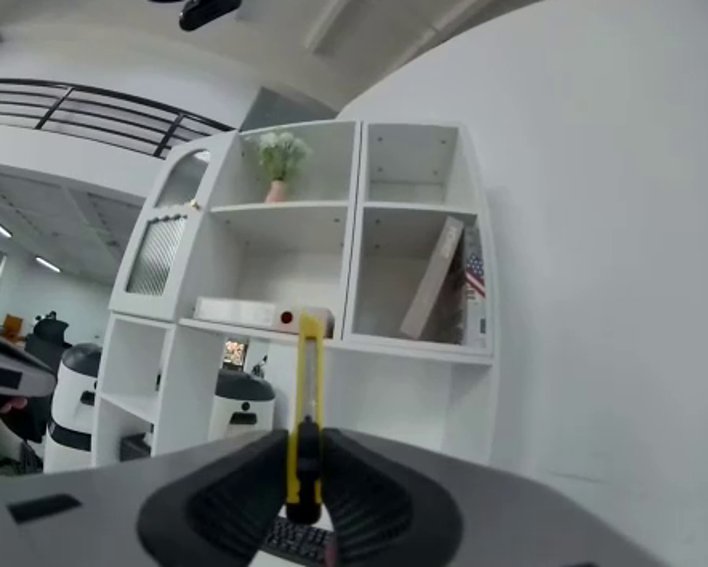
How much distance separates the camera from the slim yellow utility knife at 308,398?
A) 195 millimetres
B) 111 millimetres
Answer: B
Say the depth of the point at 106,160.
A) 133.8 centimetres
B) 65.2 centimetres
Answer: A
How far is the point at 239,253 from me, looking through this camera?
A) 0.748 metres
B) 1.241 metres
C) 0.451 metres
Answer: A
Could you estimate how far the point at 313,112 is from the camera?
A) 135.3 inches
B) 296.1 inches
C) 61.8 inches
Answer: A
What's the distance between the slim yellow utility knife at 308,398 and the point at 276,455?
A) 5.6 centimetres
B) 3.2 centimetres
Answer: B
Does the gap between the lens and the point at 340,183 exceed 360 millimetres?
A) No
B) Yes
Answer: B
